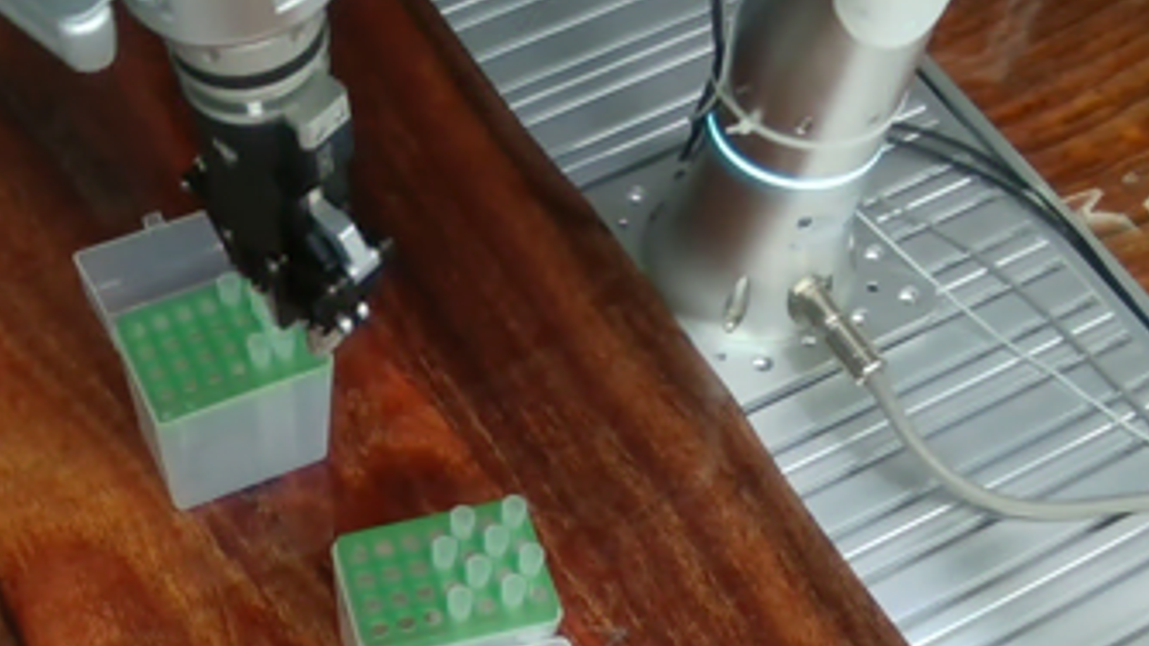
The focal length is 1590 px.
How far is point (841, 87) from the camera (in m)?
1.00
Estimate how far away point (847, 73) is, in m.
0.99
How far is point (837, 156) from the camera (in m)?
1.06
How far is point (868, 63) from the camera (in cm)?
98.1
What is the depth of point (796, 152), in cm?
105.3
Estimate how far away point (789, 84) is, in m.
1.01
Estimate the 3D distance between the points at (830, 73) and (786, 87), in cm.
3.2
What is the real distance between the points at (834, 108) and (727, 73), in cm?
8.0
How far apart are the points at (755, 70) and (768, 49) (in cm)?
2.1
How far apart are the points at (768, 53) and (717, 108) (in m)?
0.08
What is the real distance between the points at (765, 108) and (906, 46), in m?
0.10
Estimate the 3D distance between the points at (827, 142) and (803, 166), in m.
0.03
